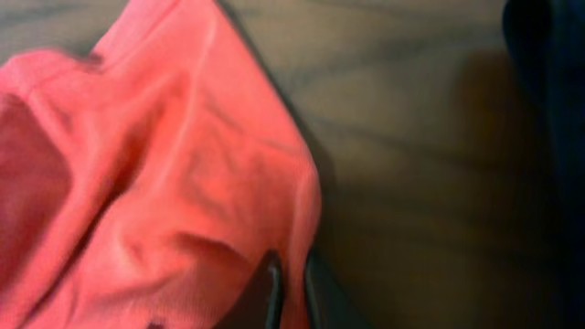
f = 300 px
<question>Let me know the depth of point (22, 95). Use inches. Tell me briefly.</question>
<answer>The z-distance from the camera to point (22, 95) is 5.2 in.</answer>
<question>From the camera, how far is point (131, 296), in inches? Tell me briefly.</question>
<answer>The camera sees point (131, 296) at a depth of 4.1 in.</answer>
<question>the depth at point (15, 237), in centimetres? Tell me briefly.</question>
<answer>The camera is separated from point (15, 237) by 11.6 cm.</answer>
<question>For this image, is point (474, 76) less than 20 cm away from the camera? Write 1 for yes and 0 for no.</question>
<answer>1</answer>
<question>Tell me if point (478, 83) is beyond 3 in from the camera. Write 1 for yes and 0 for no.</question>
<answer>1</answer>
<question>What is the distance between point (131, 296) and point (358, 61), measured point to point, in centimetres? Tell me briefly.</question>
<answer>The actual distance between point (131, 296) and point (358, 61) is close to 12.3 cm.</answer>
